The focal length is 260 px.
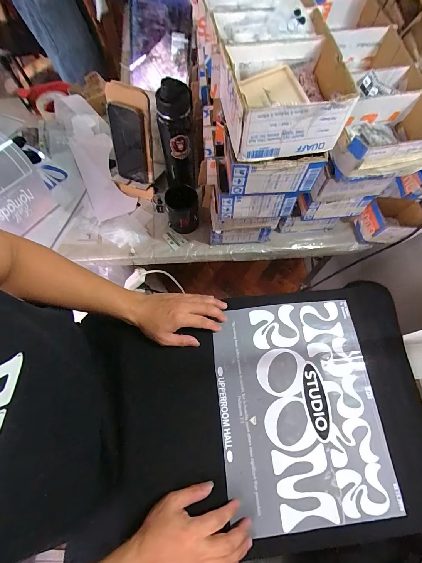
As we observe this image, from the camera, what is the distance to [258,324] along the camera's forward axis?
0.487 metres

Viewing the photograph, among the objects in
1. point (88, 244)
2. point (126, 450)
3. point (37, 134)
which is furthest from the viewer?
point (37, 134)

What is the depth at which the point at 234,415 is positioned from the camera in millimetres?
425

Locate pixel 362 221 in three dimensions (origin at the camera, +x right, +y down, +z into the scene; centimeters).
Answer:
(39.9, -15.5, 68.4)

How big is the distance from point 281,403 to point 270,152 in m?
0.401

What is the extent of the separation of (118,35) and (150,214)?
3.429 ft

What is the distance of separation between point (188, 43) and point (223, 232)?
51.0 centimetres

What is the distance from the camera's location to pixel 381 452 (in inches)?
15.85

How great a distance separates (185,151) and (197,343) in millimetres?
447

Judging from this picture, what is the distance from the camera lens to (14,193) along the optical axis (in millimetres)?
605

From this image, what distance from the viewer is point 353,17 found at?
0.593m

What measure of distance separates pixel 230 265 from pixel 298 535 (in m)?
1.322

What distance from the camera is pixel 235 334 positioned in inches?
18.86

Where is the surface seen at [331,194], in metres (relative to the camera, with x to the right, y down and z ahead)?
(0.256, -0.183, 0.557)

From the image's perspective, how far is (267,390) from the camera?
0.442 m

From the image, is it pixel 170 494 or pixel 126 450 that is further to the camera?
pixel 126 450

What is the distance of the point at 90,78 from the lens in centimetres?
89.1

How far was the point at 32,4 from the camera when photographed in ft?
3.772

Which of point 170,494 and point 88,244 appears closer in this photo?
point 170,494

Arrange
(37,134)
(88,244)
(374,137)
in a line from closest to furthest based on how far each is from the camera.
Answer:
(374,137), (88,244), (37,134)

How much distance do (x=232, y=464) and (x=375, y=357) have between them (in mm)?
361

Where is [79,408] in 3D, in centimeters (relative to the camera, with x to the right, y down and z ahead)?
(-22.2, 21.6, 43.1)

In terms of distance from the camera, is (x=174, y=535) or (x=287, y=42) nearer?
(x=174, y=535)
